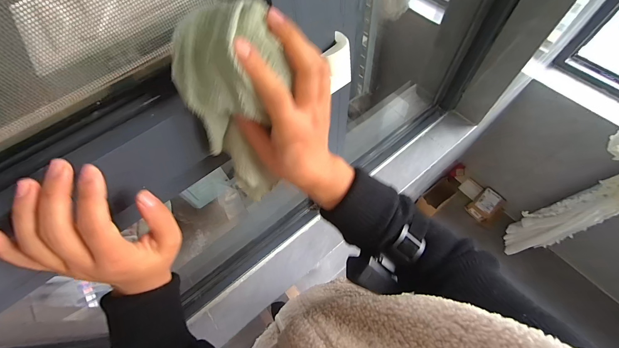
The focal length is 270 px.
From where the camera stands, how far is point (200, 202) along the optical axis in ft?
2.626

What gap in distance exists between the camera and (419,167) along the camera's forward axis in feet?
2.719

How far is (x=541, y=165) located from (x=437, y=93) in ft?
2.056

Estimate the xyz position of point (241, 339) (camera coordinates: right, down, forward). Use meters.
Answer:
(-0.155, 0.379, 0.613)

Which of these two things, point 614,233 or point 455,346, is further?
point 614,233

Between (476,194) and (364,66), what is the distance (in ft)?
3.274

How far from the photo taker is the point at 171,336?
0.275 meters

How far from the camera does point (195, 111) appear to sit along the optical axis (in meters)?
0.214

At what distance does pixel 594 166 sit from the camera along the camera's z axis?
881mm

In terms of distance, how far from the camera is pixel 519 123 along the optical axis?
107.4 centimetres

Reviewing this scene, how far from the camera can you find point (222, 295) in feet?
2.218

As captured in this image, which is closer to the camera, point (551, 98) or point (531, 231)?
point (551, 98)

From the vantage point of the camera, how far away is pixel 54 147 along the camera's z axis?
8.39 inches

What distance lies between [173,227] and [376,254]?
21.3cm

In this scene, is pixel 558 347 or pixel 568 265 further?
pixel 568 265

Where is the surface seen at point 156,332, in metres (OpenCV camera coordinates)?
(-0.154, 0.160, 0.271)

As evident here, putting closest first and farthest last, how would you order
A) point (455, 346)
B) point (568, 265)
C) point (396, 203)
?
point (455, 346) → point (396, 203) → point (568, 265)

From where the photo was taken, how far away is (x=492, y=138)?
1.236 meters

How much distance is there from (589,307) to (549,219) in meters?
0.561

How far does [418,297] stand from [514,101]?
112.0 centimetres

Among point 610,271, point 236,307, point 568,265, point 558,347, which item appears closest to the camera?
point 558,347

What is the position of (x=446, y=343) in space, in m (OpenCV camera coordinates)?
(0.108, 0.133, 0.210)

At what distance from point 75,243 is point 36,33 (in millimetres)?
449
